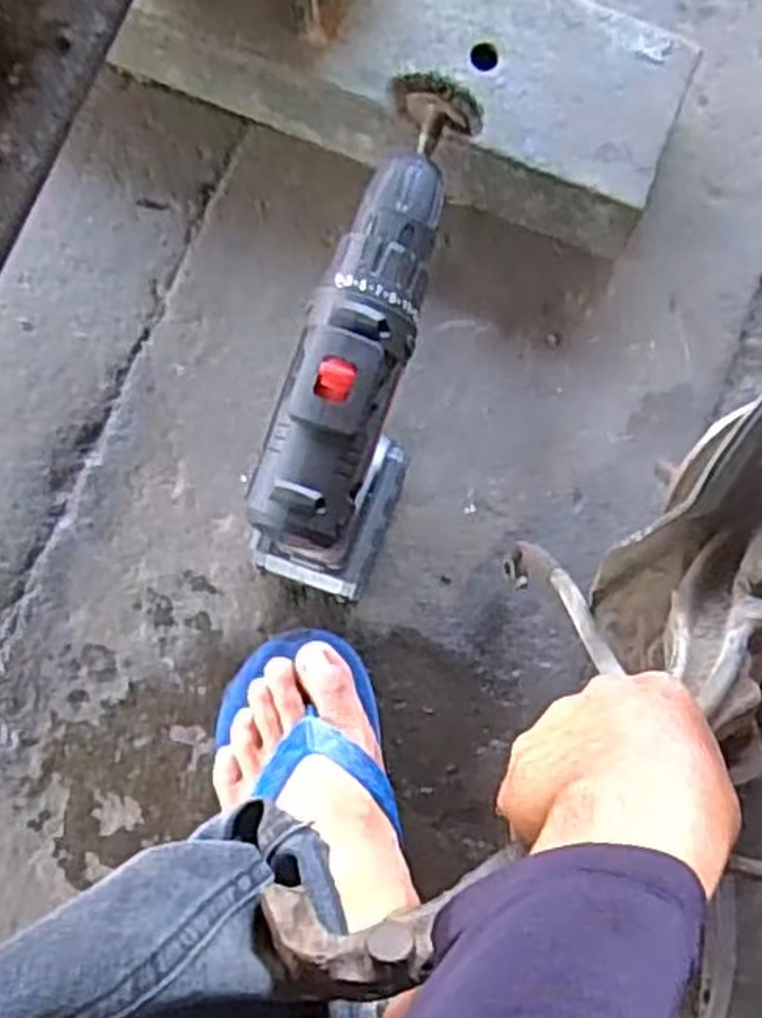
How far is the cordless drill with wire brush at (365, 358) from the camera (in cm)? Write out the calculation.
Opposite edges: (458, 80), (284, 580)
Physical span parallel to the image plane ≈ 28.8 cm
Span in pixels = √((458 - 284)² + (580 - 80)²) = 529 px
Focal length ≈ 940 px
Distance = focal length × physical span / span in pixels = 940 × 28.8 / 529 = 51.2 cm
